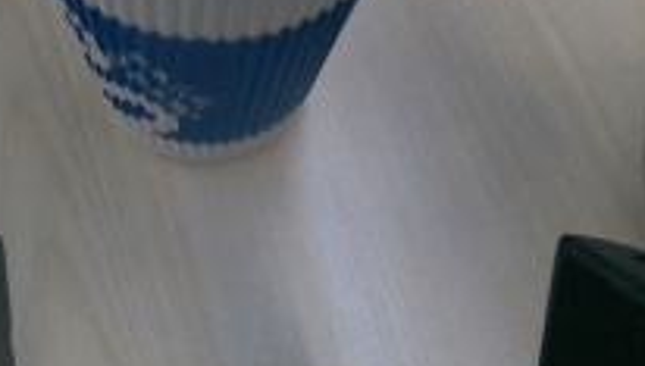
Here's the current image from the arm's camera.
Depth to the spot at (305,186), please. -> 18.5 centimetres
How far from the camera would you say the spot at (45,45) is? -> 18.9 centimetres
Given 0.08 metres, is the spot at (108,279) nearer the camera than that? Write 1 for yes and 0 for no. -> 0
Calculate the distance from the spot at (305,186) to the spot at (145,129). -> 4.6 centimetres
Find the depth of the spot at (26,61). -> 18.6 centimetres
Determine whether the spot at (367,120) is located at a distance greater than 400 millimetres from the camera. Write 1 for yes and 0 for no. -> 0
